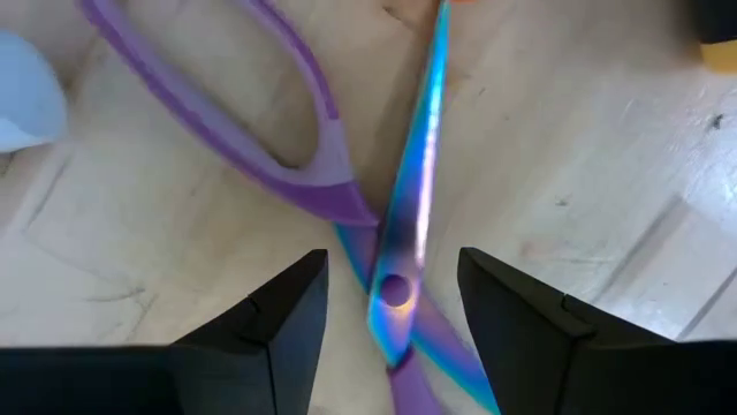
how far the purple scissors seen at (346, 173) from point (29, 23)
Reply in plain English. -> Between the purple scissors seen at (346, 173) and point (29, 23), the distance is 3.6 in.
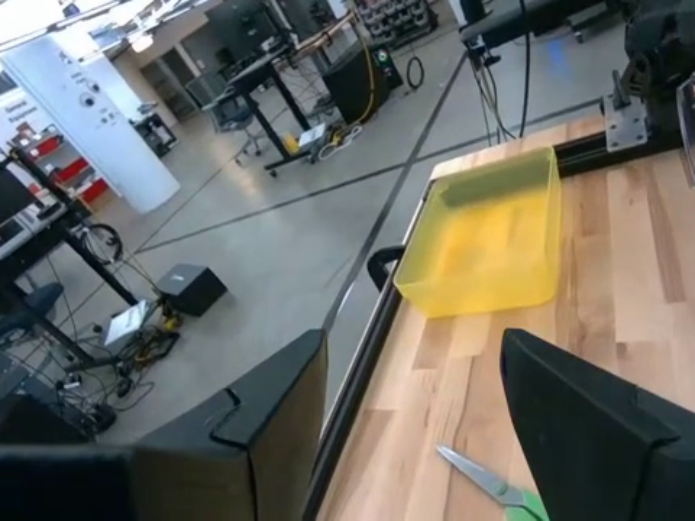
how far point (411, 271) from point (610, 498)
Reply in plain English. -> Between point (411, 271) and point (610, 498), the distance is 21.5 in.
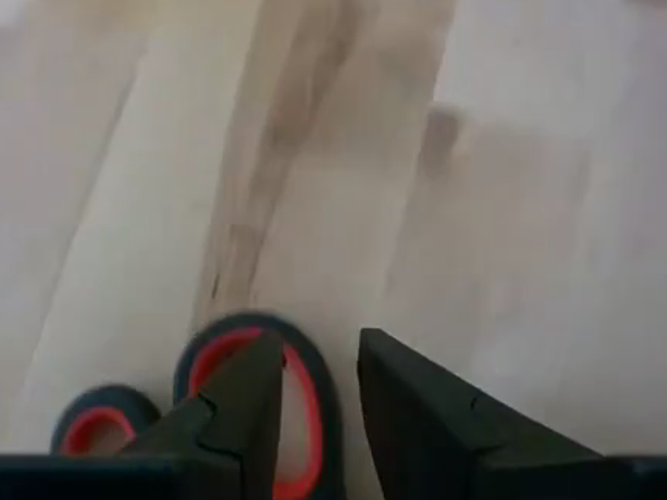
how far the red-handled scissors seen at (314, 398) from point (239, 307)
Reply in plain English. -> Between the red-handled scissors seen at (314, 398) and point (239, 307), the distance is 1.2 in.
